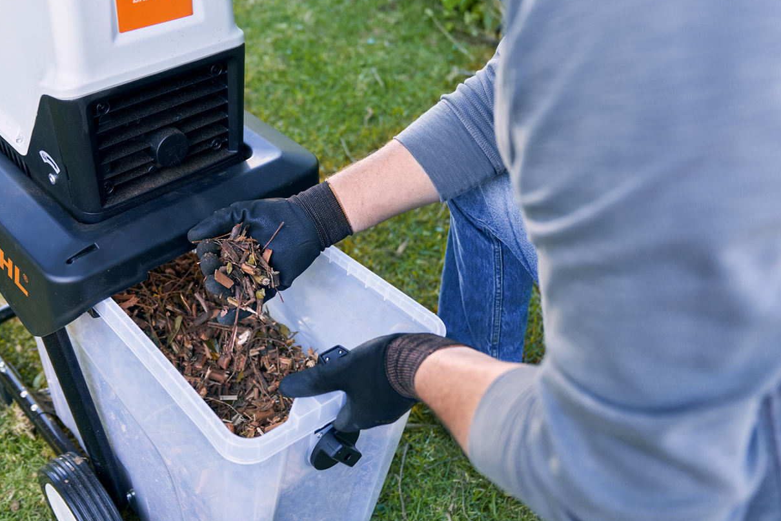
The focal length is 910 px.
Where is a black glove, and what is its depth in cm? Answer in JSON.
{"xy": [368, 379], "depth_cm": 102.7}
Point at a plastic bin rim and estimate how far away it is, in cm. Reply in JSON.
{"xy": [210, 417], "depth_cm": 102.2}
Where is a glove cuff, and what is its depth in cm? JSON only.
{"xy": [410, 359], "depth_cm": 99.8}
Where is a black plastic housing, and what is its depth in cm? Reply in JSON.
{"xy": [40, 226], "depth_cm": 113.0}
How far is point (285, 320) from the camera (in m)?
1.438
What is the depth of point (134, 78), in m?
1.079
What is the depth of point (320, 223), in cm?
123.6
